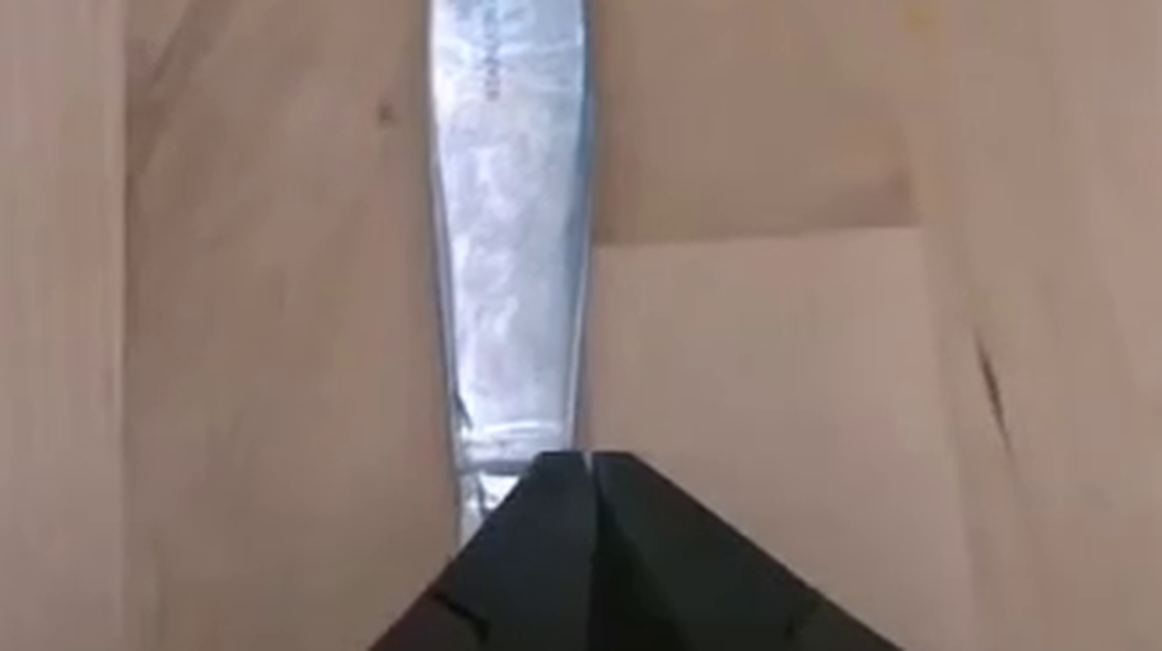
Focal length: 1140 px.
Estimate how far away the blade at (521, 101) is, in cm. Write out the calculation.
Actual span ≈ 1.8 cm
Edges: (432, 101), (589, 101)
Span in pixels = 589 − 432 = 157 px
Depth = focal length × actual span / span in pixels = 1140 × 1.8 / 157 = 13.1 cm
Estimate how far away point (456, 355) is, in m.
0.123
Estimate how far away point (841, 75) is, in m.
0.138
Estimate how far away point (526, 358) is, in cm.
12.3
